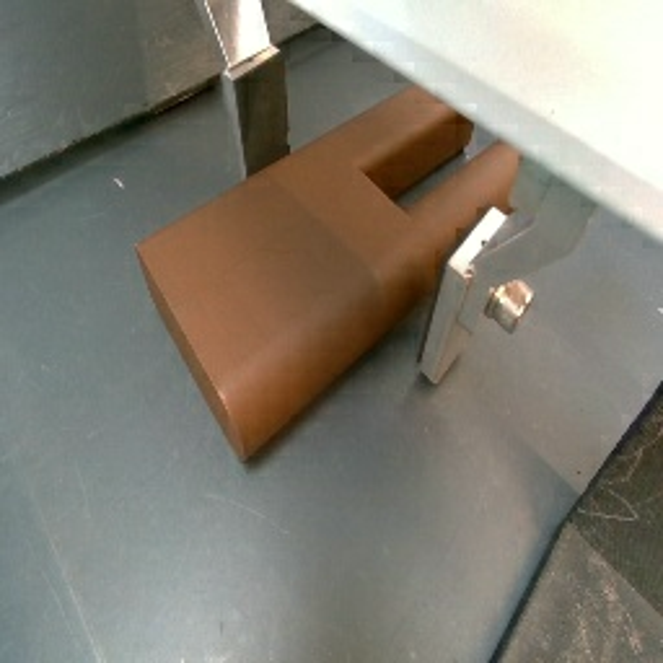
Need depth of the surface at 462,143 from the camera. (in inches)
Somewhere near 7.3 in.
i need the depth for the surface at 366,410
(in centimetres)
12.7 cm, roughly.
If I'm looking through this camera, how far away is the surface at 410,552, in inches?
It's 4.2 in away.
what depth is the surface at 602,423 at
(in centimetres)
The camera is 12.7 cm from the surface at 602,423.
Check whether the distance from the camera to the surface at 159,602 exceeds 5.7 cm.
Yep
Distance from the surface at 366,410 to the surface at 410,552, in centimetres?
3.4 cm or so.
